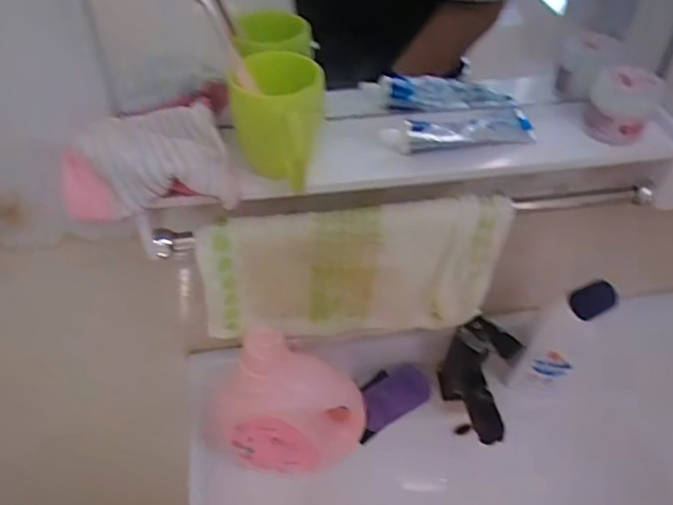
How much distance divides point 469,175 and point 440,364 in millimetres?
477

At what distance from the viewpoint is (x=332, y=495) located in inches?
33.24

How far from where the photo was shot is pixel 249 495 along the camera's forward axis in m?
0.803

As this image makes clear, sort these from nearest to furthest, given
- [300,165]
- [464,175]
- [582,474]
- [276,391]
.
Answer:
[300,165]
[464,175]
[276,391]
[582,474]

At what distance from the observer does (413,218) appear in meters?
0.622

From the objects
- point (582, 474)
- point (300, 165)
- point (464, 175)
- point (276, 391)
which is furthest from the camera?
point (582, 474)

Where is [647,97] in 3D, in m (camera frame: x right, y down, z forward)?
(0.316, -0.158, 0.589)

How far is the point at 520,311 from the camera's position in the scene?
0.938 meters

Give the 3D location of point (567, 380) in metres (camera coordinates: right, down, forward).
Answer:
(0.340, 0.188, 0.843)

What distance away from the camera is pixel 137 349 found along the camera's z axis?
924mm

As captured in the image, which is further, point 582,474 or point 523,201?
point 582,474

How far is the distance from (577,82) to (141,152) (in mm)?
469

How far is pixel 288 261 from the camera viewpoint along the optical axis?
619mm

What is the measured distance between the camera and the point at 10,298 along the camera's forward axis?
0.822 m

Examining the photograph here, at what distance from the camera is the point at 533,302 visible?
93.0 cm

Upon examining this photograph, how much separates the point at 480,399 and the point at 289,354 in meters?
0.286

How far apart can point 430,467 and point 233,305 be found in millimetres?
438

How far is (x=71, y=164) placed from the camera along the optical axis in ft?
1.650

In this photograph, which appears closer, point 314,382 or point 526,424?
point 314,382

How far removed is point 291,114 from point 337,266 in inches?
8.01

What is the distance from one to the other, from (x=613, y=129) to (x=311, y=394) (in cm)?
44.1

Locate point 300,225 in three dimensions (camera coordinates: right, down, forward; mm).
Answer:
(-37, -28, 601)

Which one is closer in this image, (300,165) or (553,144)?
(300,165)
